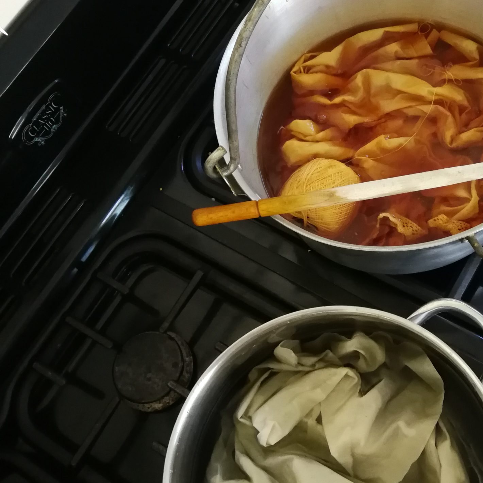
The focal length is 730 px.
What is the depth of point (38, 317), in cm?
70.3
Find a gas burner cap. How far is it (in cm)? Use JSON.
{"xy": [152, 370], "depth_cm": 67.9}
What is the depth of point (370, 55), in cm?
79.4
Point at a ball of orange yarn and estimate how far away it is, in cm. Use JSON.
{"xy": [323, 181], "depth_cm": 69.4}
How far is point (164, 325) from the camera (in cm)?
69.5
